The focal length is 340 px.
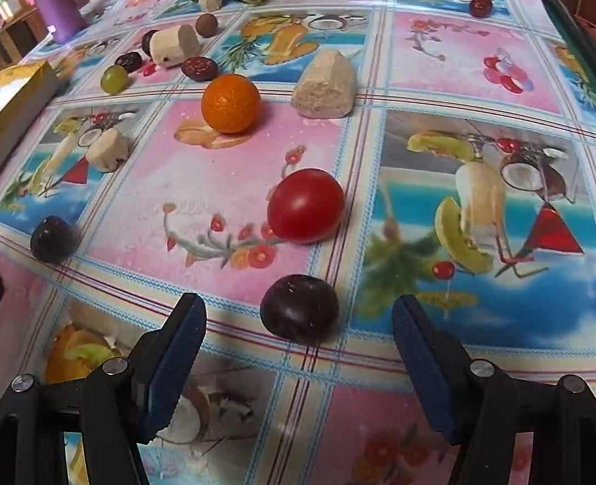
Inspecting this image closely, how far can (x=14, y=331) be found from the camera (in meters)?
0.144

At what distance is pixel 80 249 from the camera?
0.166 m

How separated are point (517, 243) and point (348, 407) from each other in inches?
3.95

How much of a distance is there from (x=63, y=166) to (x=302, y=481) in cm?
25.0

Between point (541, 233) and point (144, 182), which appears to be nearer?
point (541, 233)

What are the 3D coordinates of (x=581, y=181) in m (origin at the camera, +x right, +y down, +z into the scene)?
(0.157, -0.029, 0.138)

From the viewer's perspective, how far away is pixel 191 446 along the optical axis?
11.1 centimetres

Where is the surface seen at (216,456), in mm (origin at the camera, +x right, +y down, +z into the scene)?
(-30, 82, 108)

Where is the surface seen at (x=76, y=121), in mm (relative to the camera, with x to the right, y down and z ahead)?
(-189, -98, 233)

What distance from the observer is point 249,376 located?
123mm

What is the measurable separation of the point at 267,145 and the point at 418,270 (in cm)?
10.4

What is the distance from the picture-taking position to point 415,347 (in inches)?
3.69

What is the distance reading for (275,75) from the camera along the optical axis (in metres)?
0.215

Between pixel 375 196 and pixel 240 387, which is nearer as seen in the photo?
pixel 240 387

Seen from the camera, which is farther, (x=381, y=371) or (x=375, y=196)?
(x=375, y=196)

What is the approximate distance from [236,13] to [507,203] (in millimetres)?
310

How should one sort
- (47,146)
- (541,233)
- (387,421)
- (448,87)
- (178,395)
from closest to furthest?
1. (178,395)
2. (387,421)
3. (541,233)
4. (448,87)
5. (47,146)

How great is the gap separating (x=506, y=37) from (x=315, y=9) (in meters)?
0.178

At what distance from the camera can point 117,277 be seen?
153 millimetres

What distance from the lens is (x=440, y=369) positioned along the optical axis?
0.076 metres

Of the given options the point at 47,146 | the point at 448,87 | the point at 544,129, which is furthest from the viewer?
the point at 47,146

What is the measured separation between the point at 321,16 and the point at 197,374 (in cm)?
29.2

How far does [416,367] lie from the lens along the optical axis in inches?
3.56
